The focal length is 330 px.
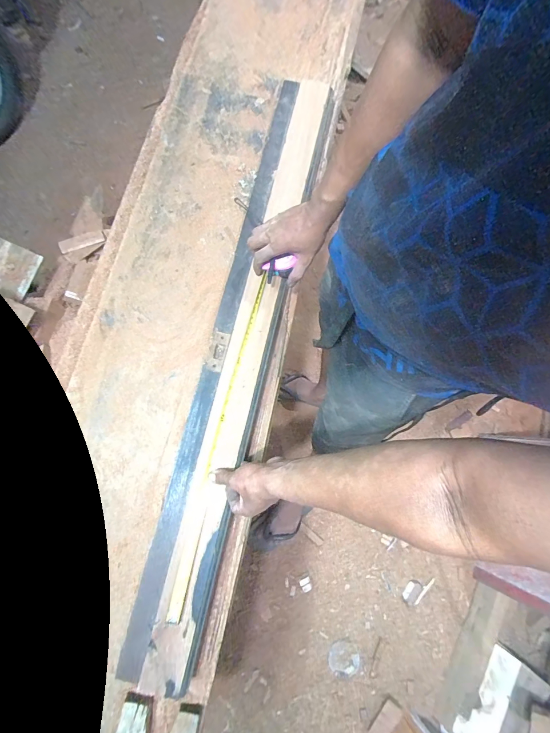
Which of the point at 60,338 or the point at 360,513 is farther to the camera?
the point at 60,338

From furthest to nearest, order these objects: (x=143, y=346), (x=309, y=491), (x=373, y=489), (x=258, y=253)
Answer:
(x=143, y=346) → (x=258, y=253) → (x=309, y=491) → (x=373, y=489)

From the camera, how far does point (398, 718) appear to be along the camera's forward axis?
3.318 feet

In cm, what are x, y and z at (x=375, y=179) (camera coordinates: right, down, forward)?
(10.5, -19.6, 34.1)

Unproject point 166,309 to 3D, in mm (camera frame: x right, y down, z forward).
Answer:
(-217, -113, 648)

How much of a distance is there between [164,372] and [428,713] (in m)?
1.370

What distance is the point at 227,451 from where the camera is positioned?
0.542 meters

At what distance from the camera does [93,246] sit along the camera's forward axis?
90.4 cm

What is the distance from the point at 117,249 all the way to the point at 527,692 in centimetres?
164.2

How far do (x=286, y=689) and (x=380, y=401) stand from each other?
3.611 ft

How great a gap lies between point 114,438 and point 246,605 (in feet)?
2.796

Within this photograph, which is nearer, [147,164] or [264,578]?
[147,164]

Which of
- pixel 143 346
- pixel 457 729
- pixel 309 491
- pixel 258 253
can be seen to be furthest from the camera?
pixel 457 729

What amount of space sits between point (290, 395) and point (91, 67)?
7.670 ft

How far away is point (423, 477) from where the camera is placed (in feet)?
0.898

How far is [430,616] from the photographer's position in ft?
3.621

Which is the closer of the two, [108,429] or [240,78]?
[108,429]

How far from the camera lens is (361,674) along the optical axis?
3.407ft

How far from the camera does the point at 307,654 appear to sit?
3.452ft

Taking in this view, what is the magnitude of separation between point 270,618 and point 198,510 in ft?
2.767

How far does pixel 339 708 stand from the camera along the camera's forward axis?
39.47 inches

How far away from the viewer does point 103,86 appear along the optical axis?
189.3 cm

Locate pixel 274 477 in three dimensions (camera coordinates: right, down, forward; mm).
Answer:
(-1, 149, 436)
